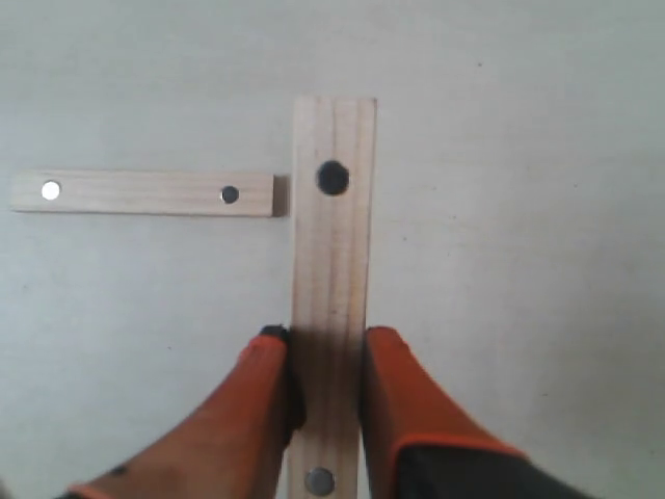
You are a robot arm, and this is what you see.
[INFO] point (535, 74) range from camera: 206 millimetres.
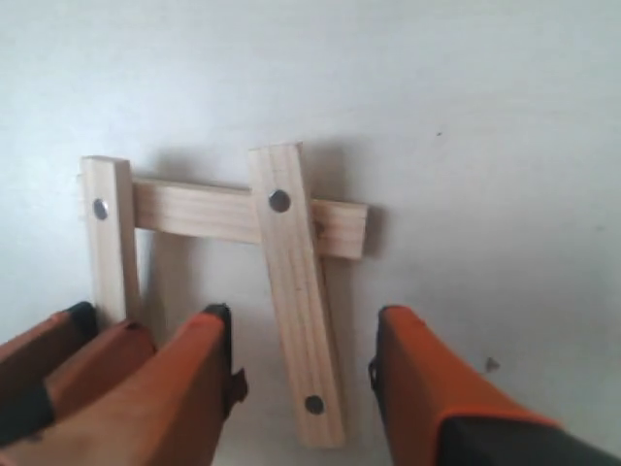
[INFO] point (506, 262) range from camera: 148 millimetres.
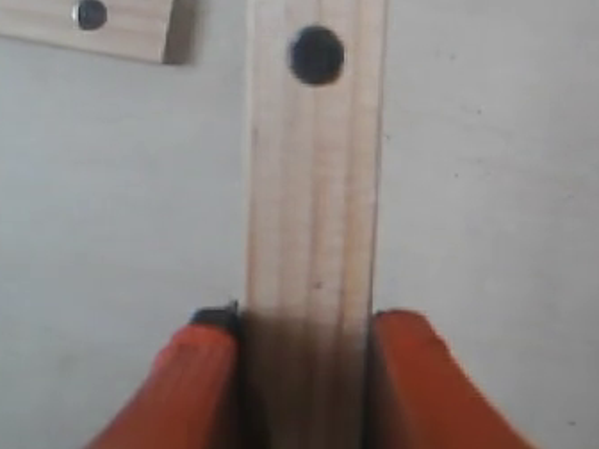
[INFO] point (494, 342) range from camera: 206 millimetres.
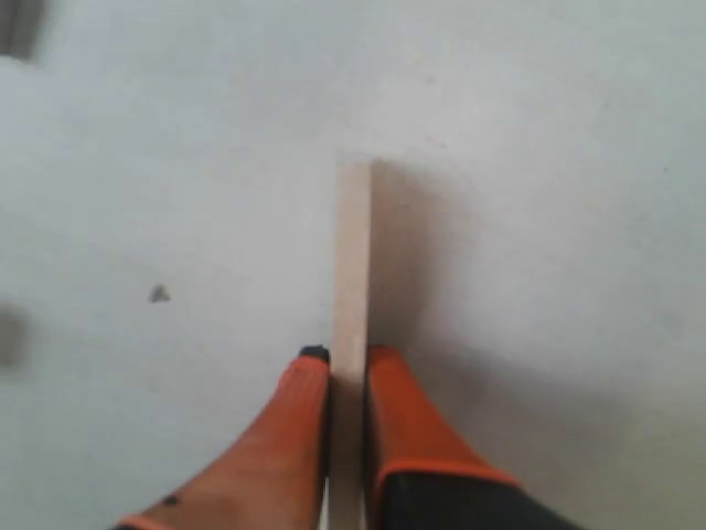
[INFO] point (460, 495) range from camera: 65 millimetres.
